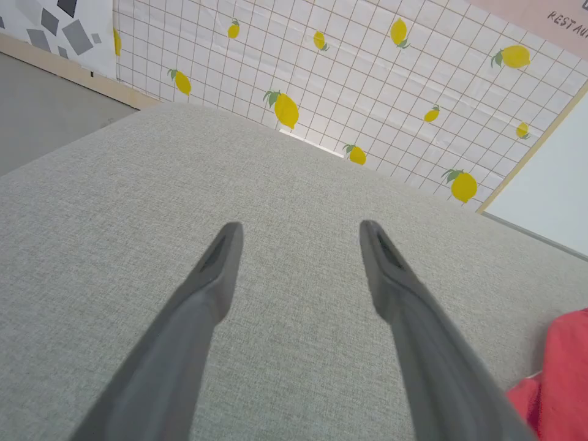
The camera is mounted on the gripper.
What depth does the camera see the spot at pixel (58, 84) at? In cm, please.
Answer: 90.1
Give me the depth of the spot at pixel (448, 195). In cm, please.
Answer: 87.1
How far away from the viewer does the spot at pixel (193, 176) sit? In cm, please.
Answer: 27.2
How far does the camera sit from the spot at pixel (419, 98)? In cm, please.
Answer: 73.8
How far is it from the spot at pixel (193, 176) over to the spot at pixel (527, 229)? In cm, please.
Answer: 118.4
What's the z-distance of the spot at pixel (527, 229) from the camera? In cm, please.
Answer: 103.8
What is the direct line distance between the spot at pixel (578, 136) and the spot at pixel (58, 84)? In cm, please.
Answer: 157.3
